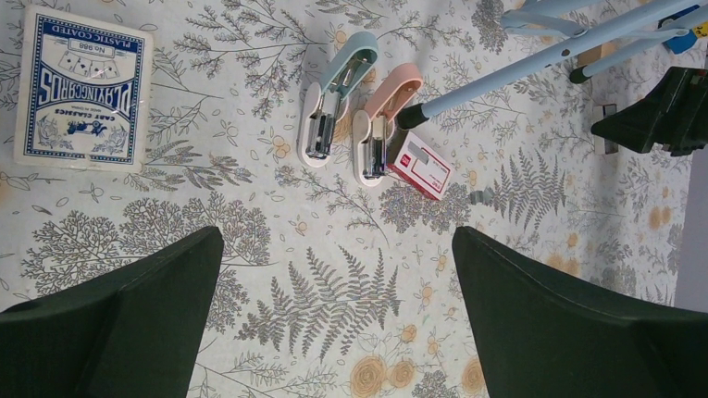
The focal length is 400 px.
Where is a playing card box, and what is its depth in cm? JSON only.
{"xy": [82, 113], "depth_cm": 23.4}
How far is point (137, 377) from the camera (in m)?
0.087
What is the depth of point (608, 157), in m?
0.566
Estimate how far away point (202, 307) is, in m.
0.126
